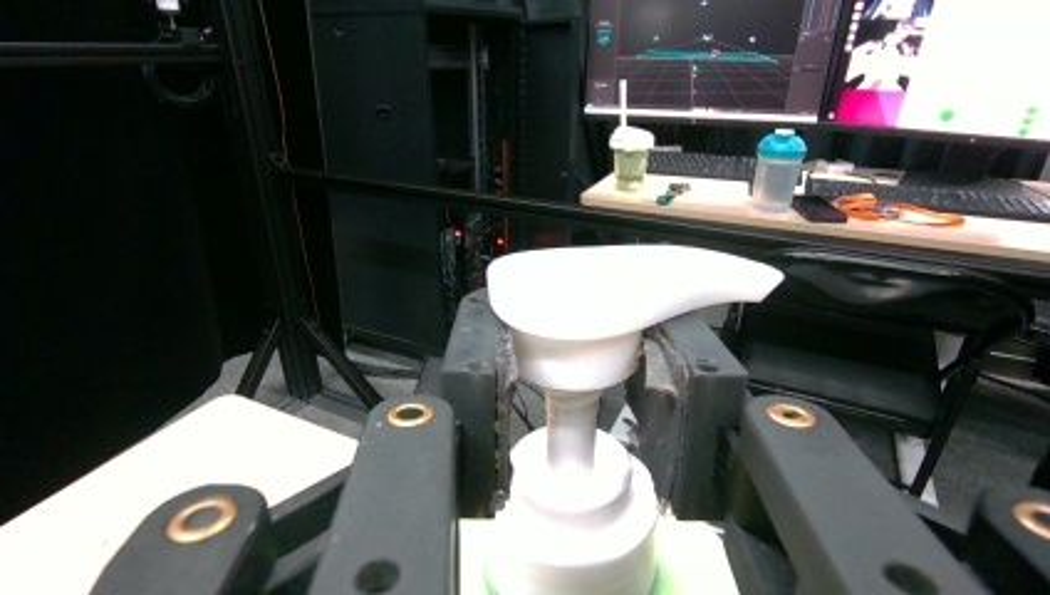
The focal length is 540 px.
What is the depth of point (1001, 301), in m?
0.80
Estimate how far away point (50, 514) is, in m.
0.54
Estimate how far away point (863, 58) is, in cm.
122.5
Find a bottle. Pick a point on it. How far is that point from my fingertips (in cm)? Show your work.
Where the fingertips would meet: pixel (566, 328), depth ≈ 11.2 cm
Bottle: pixel (781, 147), depth ≈ 102.9 cm
Ahead = object depth − fingertip depth = 102.9 − 11.2 = 91.7 cm
Right of the fingertips ≈ 48.5 cm
Down from the fingertips ≈ -29.3 cm
Distance = √(ahead² + right² + down²) = √(91.7² + 48.5² + (-29.3)²) = 107.8 cm
